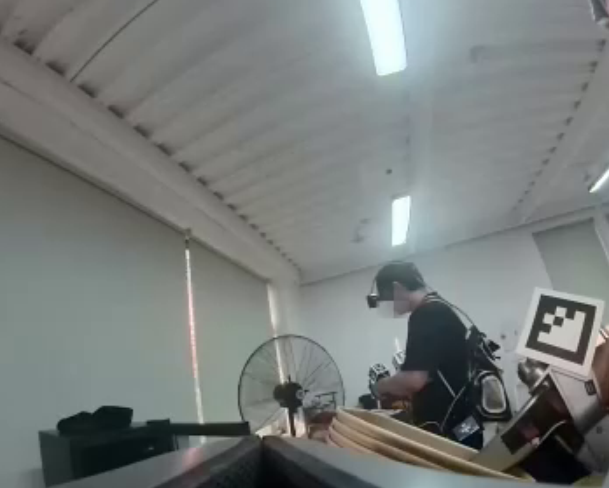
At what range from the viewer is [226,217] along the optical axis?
2.44 metres

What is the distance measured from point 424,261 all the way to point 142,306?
3.57 m

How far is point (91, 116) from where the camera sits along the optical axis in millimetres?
1249

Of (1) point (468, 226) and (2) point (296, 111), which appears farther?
(1) point (468, 226)

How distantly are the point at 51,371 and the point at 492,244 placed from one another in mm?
4782

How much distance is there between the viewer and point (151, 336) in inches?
55.57

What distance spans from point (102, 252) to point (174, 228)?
2.492 ft

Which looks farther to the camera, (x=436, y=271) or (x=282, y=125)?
(x=436, y=271)

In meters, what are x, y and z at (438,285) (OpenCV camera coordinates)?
(1.872, 0.520, 3.544)

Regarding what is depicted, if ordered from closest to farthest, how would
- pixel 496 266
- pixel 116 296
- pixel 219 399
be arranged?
pixel 116 296 → pixel 219 399 → pixel 496 266

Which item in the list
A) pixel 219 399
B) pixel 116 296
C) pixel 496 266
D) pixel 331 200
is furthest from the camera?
pixel 496 266

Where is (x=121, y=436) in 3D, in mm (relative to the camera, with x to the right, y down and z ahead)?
(-546, 562, 535)

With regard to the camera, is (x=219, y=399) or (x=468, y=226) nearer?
(x=219, y=399)

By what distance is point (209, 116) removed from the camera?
1.67m

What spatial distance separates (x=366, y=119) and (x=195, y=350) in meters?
2.15

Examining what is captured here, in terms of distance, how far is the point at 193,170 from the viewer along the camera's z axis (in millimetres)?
2034

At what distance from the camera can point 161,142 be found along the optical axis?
1728mm

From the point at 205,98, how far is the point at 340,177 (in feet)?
4.40

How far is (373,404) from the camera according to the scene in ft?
9.89

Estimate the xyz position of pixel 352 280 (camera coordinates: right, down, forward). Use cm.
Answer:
(71.5, 52.7, 390.0)

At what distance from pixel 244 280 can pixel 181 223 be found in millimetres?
1072

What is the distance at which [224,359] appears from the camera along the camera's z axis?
2033mm

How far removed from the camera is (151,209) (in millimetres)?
1776
